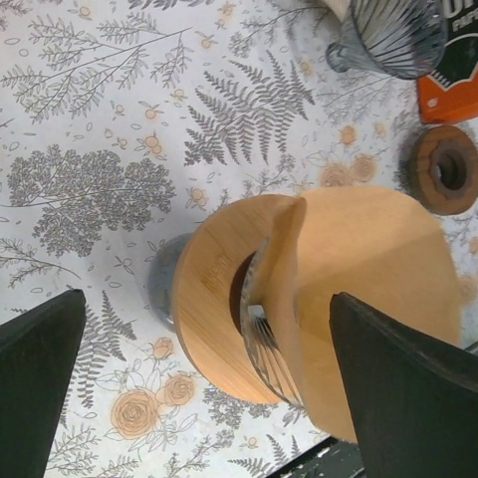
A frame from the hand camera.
Input: Say the depth of the wooden collar at (213, 300). In centimeters, please. Answer in JSON.
Output: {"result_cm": 23.1}
Input: Is the arm lined up on the wooden collar at (213, 300), give or take 2.9 centimetres? Answer in JSON.
Output: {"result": false}
